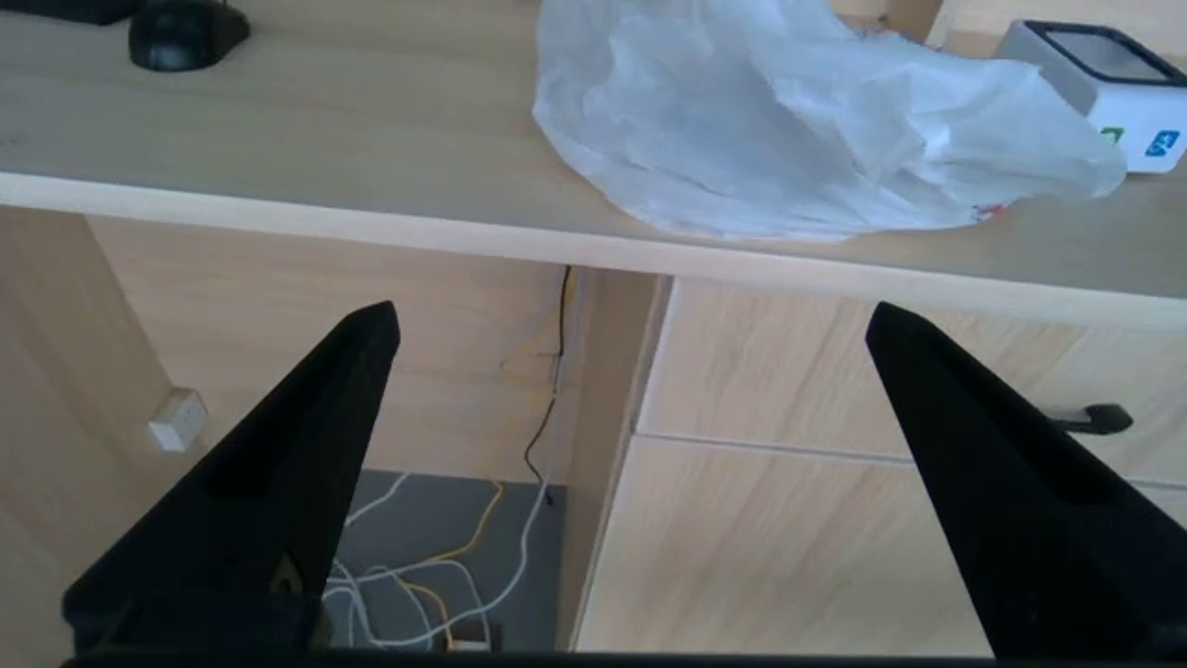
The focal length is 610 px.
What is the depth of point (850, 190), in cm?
27.1
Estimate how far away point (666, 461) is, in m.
0.405
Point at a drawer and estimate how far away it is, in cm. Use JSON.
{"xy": [765, 379], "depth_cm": 34.7}
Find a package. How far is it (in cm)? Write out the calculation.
Position in the image: (761, 123)
Opposite edges: (536, 119), (1084, 119)
Apparent size = 1084 - 536 = 548 px
Actual size ≈ 25.0 cm
Depth = focal length · actual size / apparent size = 610 · 25.0 / 548 = 27.8 cm
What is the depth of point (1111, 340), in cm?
31.8
